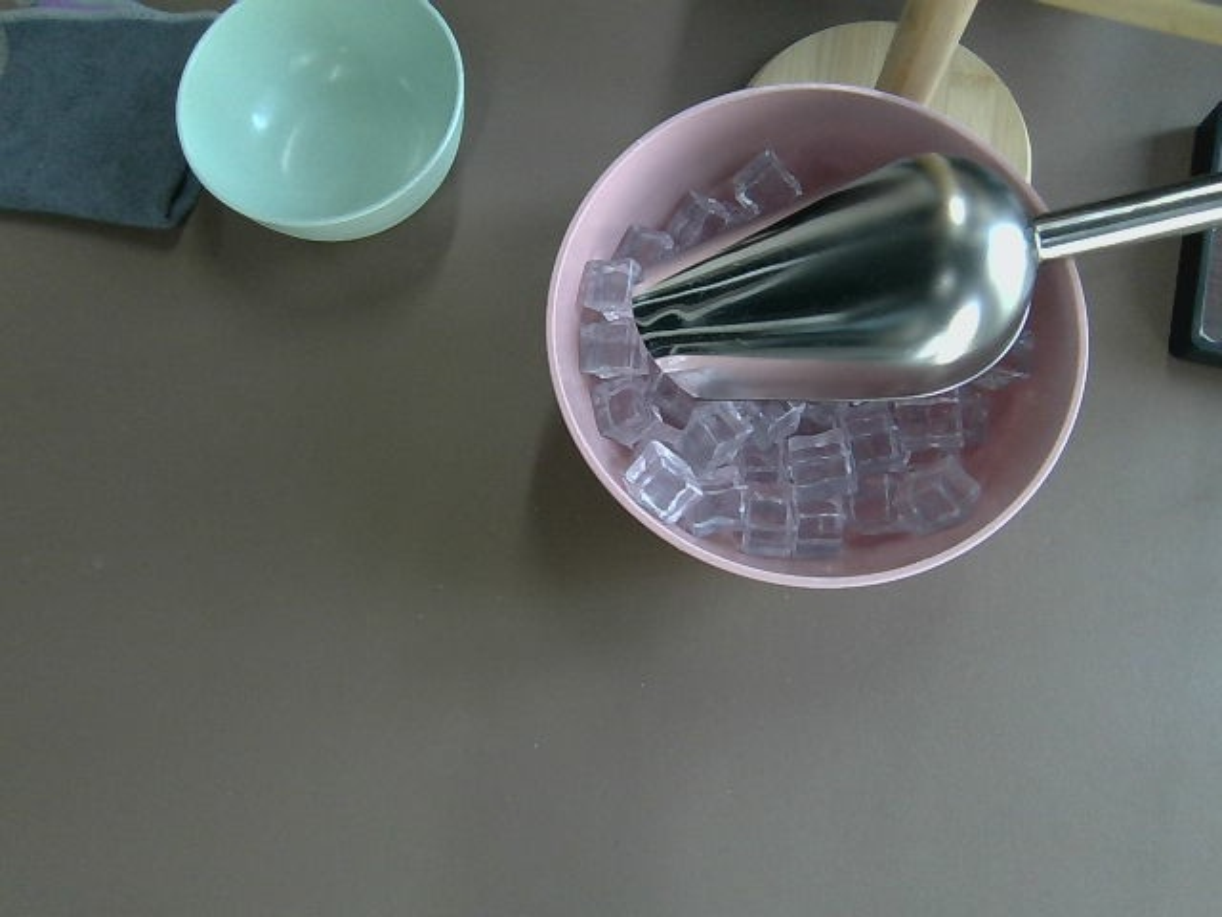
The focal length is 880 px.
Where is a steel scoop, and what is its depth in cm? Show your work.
Pixel: (888, 291)
Opposite edges: (890, 164), (982, 372)
Span in the image = √((982 − 890)² + (372 − 164)²) = 227 px
True span ≈ 8.4 cm
Distance from the camera = focal length × true span ÷ span in the image = 880 × 8.4 ÷ 227 = 32.6 cm
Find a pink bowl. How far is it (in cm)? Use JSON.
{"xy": [833, 132], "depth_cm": 36.5}
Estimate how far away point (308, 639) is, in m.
0.41
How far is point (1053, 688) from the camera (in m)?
0.38
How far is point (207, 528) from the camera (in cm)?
41.9
